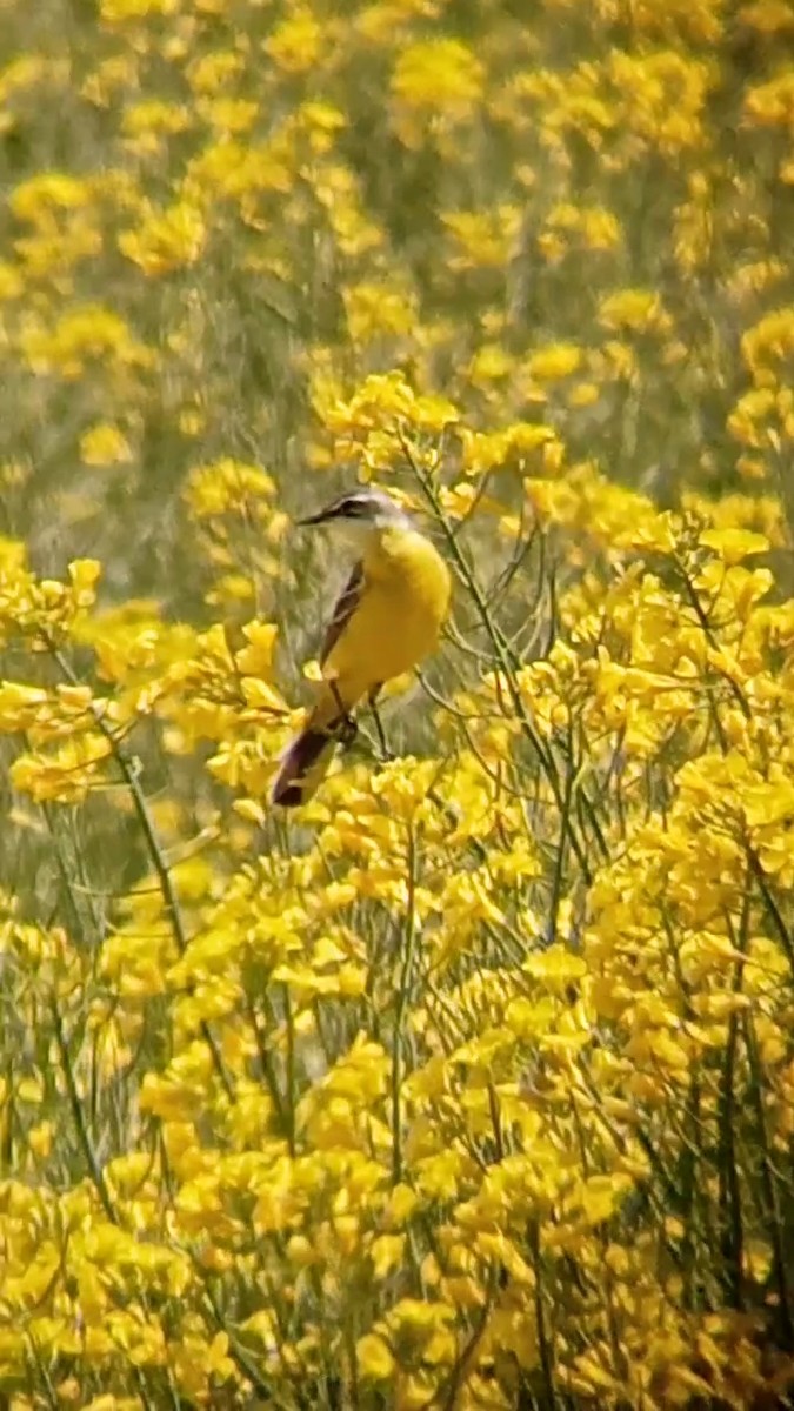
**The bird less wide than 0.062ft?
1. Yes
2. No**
2

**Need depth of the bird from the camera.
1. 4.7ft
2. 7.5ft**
1

